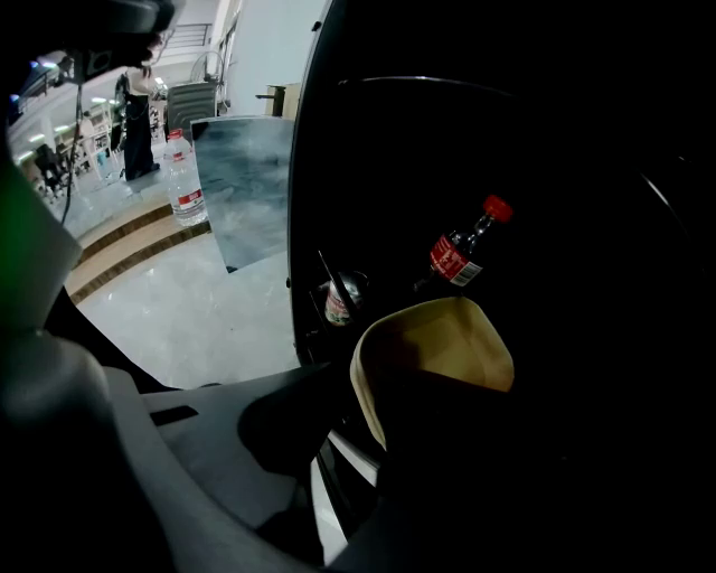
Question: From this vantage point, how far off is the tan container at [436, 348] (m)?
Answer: 0.165 m from the camera.

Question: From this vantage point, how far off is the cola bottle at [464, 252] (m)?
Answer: 0.152 m from the camera.

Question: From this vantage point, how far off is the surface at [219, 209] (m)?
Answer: 0.653 m from the camera.

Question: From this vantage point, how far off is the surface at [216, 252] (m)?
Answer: 1.013 m from the camera.

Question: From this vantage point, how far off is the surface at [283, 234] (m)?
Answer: 1.079 m from the camera.

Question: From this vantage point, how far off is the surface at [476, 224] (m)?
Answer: 0.145 m from the camera.

